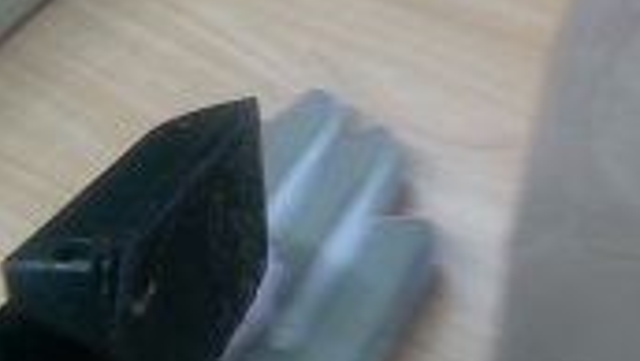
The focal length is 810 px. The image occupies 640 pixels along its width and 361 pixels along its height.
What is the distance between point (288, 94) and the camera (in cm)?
33.8

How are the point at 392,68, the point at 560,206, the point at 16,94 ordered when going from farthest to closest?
the point at 16,94, the point at 392,68, the point at 560,206

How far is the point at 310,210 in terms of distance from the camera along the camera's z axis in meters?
0.279

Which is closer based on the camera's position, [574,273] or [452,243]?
[574,273]

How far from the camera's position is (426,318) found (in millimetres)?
271

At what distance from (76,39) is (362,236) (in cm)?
18.8

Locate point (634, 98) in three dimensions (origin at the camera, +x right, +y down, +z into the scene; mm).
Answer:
(114, -29, 279)

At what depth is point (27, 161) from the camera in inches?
13.84

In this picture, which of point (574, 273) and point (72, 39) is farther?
point (72, 39)

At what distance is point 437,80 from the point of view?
1.063 feet

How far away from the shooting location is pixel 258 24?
1.194 feet

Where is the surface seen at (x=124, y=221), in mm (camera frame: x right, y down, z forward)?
(-16, 3, 72)

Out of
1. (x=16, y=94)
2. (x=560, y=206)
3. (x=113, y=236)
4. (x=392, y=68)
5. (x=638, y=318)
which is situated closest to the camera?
(x=113, y=236)

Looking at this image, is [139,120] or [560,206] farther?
[139,120]

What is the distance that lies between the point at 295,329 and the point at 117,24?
7.49 inches

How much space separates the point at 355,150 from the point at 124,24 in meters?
0.146

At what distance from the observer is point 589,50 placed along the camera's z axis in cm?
29.7

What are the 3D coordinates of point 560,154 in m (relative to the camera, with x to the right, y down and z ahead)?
(0.086, -0.009, 0.280)

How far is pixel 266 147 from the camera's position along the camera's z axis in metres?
0.312

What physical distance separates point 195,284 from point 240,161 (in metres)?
0.015

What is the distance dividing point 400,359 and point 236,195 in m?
0.189

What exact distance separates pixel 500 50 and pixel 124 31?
0.169 m

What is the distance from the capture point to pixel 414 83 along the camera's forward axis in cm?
32.5
